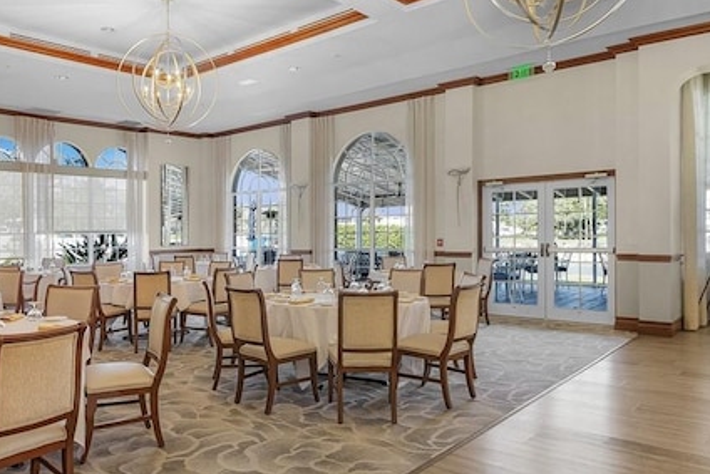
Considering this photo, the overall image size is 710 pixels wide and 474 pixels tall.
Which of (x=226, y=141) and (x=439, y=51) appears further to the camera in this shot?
(x=226, y=141)

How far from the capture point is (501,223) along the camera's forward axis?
392 inches

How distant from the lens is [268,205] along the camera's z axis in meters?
12.8

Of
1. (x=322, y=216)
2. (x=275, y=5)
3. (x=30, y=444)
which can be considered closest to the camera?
(x=30, y=444)

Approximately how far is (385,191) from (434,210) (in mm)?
1151

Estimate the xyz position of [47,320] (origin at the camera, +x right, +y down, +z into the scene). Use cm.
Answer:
(-215, 59, 383)

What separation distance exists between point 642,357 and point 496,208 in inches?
150

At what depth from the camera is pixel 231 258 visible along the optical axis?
12.8 metres

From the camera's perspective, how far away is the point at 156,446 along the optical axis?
12.2 feet

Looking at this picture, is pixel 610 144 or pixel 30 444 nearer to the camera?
pixel 30 444

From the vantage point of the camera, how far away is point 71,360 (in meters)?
2.70

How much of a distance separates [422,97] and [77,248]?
7.47 m

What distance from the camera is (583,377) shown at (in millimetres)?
5837

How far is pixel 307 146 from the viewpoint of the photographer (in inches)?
463

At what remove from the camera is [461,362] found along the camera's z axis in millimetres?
6458

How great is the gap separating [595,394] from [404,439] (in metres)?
2.10

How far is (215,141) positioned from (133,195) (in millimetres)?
2432

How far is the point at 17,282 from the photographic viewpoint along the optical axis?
708 centimetres

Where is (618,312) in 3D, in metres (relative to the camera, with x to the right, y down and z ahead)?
(3.67, 1.07, 8.64)

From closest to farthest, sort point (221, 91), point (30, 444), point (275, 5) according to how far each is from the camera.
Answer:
point (30, 444) → point (275, 5) → point (221, 91)

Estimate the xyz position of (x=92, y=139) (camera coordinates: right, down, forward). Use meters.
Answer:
(-5.48, -2.03, 11.61)

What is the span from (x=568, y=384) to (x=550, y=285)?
13.2ft

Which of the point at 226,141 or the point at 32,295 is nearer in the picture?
the point at 32,295
